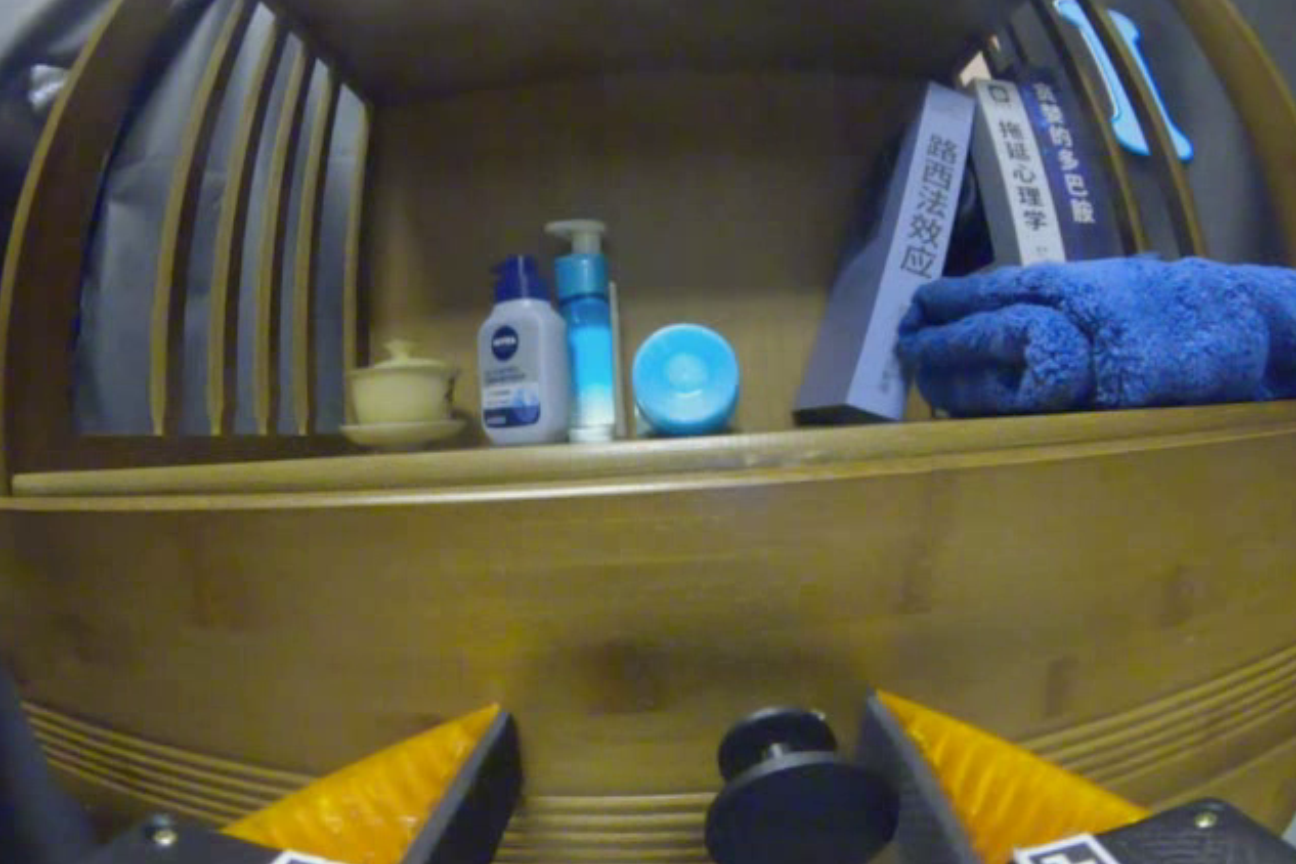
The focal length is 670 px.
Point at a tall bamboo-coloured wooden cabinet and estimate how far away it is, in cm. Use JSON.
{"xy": [670, 600], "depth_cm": 13.7}
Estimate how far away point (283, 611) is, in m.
0.14
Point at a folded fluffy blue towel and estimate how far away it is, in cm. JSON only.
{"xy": [1131, 336], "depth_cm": 16.1}
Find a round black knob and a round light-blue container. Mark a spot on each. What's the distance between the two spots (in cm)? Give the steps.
Round black knob: at (797, 803), depth: about 10.7 cm
Round light-blue container: at (684, 379), depth: about 18.6 cm
Offset in the image plane: about 10.0 cm
Depth offset = 18.6 - 10.7 = 7.9 cm
Distance = sqrt(offset in the image plane^2 + depth offset^2) = sqrt(10.0^2 + 7.9^2) = 12.7 cm
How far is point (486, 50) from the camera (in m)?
0.43
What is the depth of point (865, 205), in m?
0.46
